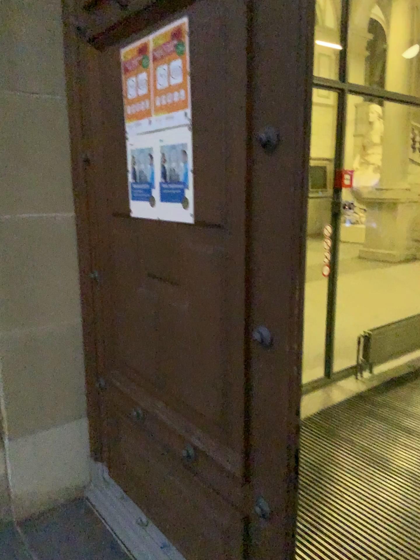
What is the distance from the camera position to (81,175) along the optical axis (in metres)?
2.11

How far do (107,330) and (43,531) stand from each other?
0.99 m

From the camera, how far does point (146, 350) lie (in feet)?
6.04

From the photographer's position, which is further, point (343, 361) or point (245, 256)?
point (343, 361)

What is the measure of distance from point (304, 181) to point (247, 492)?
0.96m

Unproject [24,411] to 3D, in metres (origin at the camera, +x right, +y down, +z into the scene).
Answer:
(-0.86, 0.64, 2.17)

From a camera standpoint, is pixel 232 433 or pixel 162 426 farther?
pixel 162 426

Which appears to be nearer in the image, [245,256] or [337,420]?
[245,256]

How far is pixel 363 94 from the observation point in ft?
11.9

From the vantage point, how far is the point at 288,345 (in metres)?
1.17

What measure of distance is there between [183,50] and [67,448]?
1916 millimetres

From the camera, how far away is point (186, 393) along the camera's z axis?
1.65 m

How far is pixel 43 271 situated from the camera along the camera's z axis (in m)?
2.12

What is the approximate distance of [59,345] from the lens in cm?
222

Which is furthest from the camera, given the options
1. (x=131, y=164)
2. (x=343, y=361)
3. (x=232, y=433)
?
(x=343, y=361)

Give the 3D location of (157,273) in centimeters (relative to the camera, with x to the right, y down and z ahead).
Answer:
(-19, 0, 171)

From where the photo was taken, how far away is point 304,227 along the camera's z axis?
3.71 feet

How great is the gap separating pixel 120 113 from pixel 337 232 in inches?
92.1

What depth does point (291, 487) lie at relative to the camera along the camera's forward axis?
1.27 meters

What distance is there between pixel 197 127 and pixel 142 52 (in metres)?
0.42

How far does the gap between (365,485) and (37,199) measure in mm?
2236

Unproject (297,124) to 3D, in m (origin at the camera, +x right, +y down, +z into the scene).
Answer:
(0.20, -0.34, 1.06)

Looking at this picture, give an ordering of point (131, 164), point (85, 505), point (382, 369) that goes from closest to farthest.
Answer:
point (131, 164), point (85, 505), point (382, 369)
